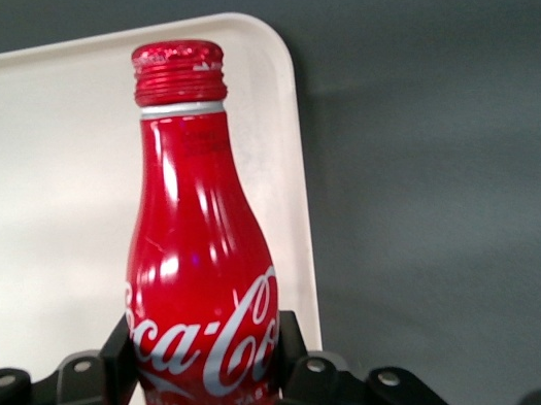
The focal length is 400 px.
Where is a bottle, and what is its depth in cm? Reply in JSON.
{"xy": [201, 293], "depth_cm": 10.7}
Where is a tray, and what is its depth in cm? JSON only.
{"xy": [18, 146], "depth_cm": 25.2}
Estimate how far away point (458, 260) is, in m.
0.225
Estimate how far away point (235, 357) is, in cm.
11.1
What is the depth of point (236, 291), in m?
0.110
